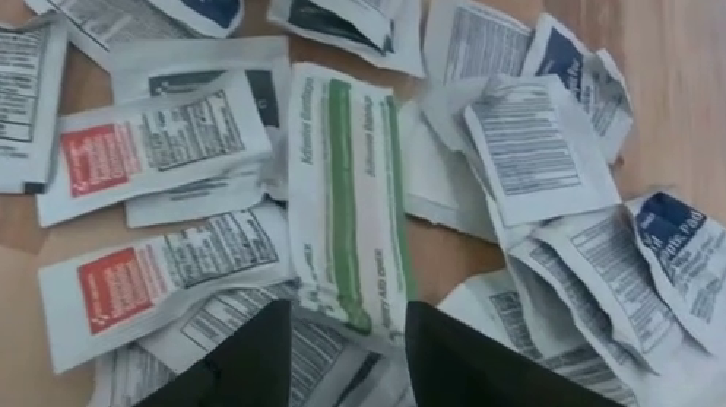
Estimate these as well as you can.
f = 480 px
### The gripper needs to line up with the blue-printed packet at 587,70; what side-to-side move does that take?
0.092m right

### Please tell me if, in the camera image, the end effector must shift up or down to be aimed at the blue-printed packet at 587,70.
up

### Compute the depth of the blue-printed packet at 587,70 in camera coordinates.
about 0.171m

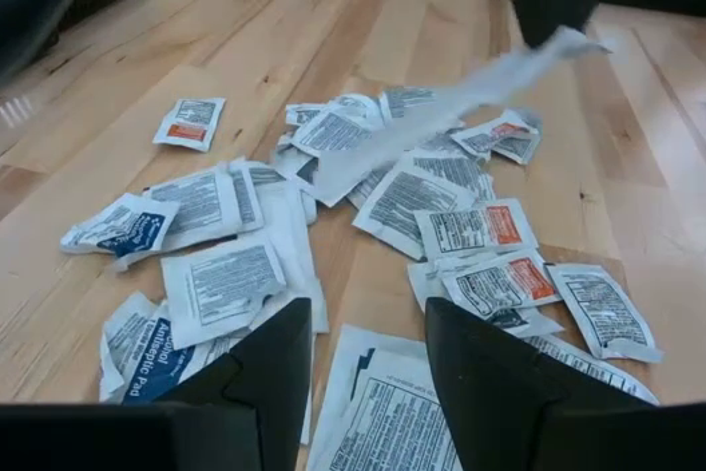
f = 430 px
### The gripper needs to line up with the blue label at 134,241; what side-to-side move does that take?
0.102m left

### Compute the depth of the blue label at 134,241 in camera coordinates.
about 0.201m

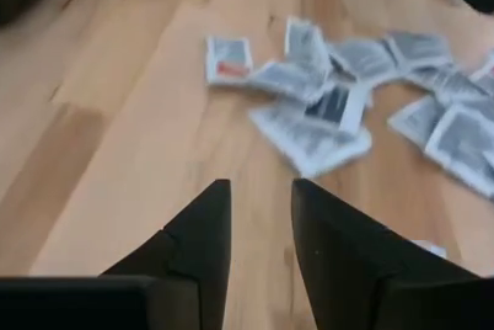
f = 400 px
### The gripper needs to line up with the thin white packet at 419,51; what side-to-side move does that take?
0.131m right

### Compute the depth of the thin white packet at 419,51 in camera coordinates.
about 0.291m

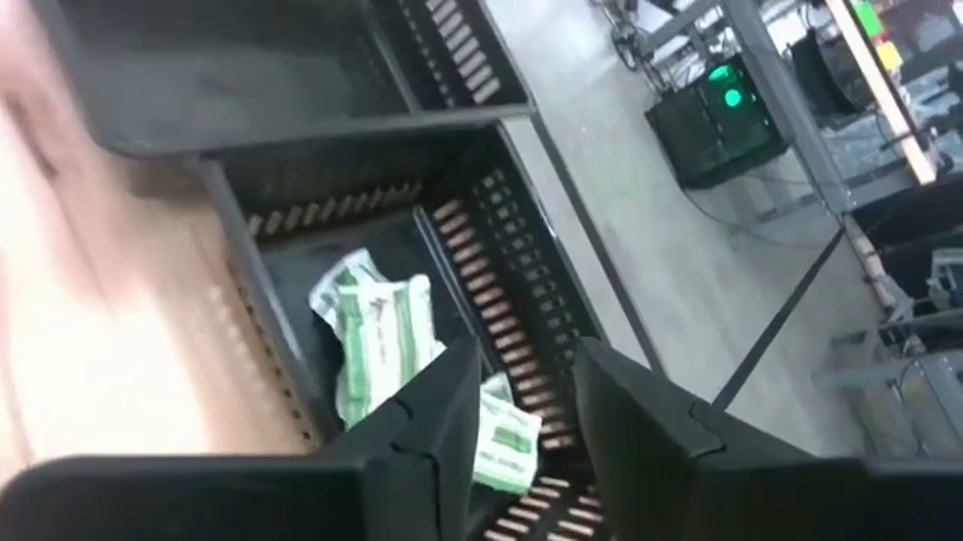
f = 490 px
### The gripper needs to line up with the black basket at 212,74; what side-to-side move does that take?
0.110m left

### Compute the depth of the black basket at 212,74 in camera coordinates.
about 0.179m

